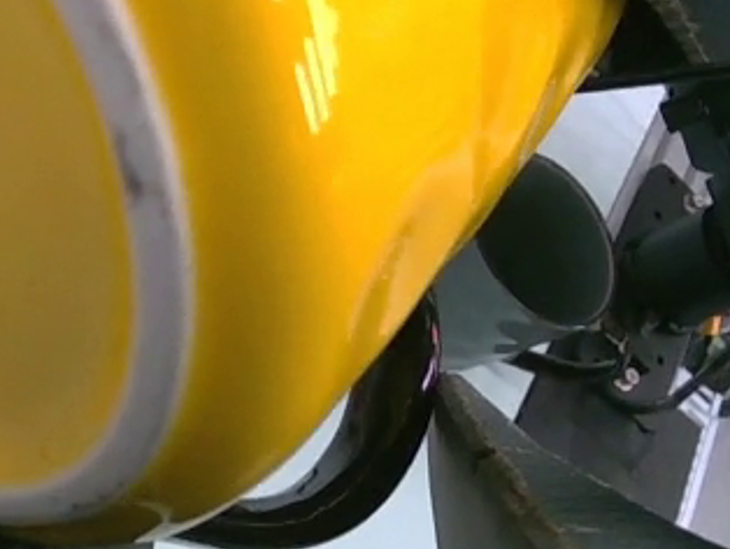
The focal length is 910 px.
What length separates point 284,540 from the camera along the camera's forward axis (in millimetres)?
132

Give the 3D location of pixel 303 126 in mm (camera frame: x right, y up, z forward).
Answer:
(-4, 9, 53)

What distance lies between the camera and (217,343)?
0.061 meters

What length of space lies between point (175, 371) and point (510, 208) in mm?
421

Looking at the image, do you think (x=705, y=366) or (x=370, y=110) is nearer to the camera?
(x=370, y=110)

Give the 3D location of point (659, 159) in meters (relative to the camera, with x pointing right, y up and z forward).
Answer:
(0.203, 0.080, 0.644)

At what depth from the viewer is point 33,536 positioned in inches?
3.32

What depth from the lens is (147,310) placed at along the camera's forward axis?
5.9 centimetres

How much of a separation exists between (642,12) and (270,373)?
103mm

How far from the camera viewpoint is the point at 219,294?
0.058 m

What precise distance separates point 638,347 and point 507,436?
1.506 feet

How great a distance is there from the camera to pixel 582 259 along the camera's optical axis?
46.0cm

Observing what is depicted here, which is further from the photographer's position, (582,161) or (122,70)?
(582,161)

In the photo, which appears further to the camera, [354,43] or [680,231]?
[680,231]

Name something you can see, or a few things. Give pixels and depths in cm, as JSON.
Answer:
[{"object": "black handle", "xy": [354, 461], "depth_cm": 13.7}]

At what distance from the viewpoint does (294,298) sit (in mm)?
60

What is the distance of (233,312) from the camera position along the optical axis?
0.060 metres

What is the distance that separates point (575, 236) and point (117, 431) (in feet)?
1.358
